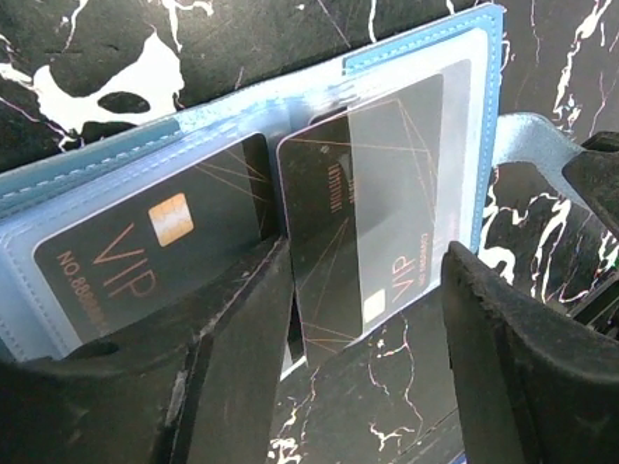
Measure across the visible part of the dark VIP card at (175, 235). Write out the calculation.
Actual size: about 5.1 cm
Endpoints: (57, 297), (272, 186)
Apparent size = sqrt((272 - 57)^2 + (297 - 186)^2) = 242 px
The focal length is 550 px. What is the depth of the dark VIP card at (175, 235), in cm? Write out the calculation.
Distance = focal length * actual size / apparent size = 550 * 5.1 / 242 = 11.6 cm
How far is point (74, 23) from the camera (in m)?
0.099
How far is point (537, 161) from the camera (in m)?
0.194
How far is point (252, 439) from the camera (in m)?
0.107
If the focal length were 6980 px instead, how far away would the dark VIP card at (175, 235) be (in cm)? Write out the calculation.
Distance = focal length * actual size / apparent size = 6980 * 5.1 / 242 = 147.1 cm
